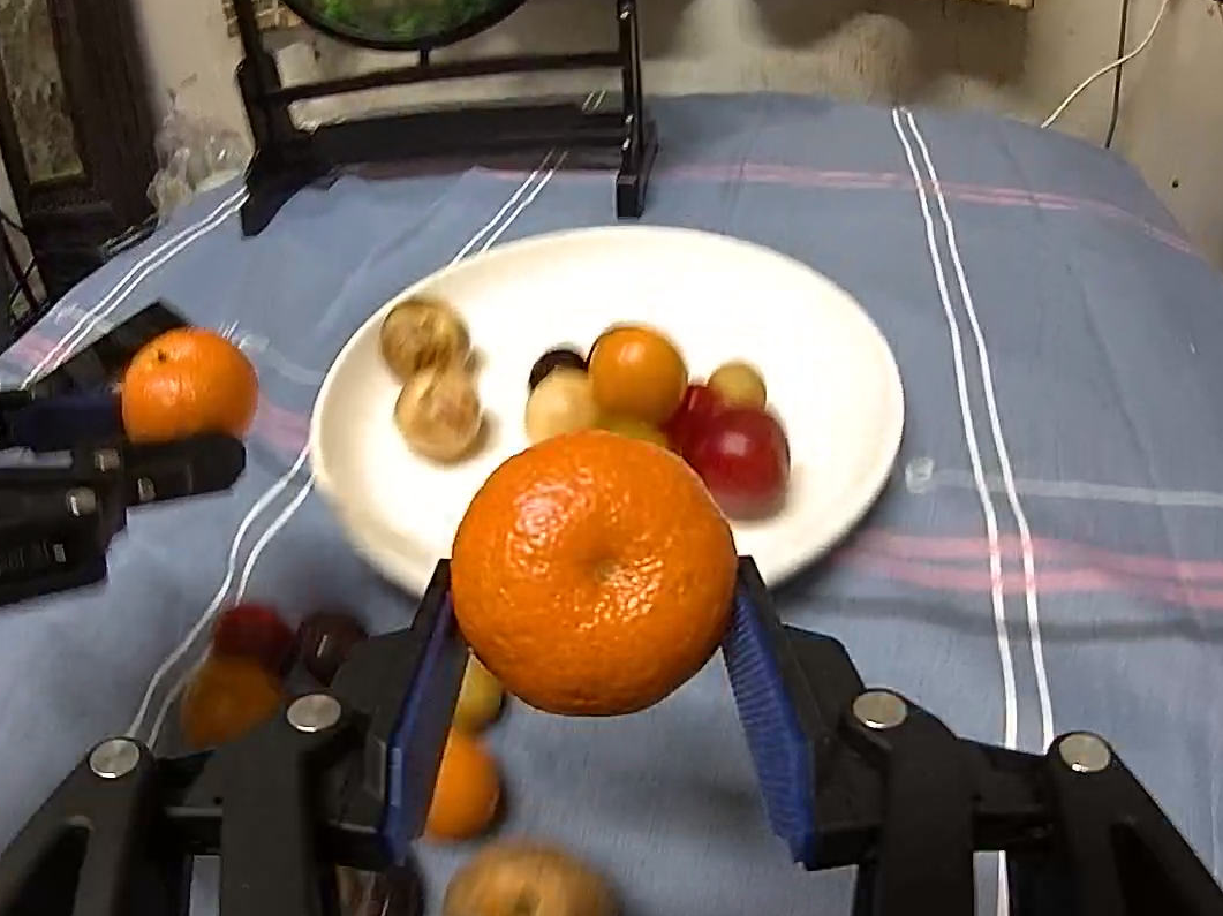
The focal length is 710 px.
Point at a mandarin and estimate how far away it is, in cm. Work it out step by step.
Position in the image: (594, 562)
Endpoints: (451, 573), (734, 573)
Size in the image = 734 − 451 = 283 px
True size ≈ 4.1 cm
Distance = focal length × true size ÷ size in the image = 710 × 4.1 ÷ 283 = 10.3 cm
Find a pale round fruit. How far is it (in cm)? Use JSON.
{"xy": [734, 380], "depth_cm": 29.6}
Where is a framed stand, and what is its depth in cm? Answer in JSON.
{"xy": [599, 131], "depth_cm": 53.1}
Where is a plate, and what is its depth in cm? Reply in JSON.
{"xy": [727, 297], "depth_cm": 36.6}
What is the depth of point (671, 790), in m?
0.190
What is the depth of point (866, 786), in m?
0.064
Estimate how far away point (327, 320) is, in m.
0.419
